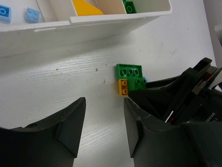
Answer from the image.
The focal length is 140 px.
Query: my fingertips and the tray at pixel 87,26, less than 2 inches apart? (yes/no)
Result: No.
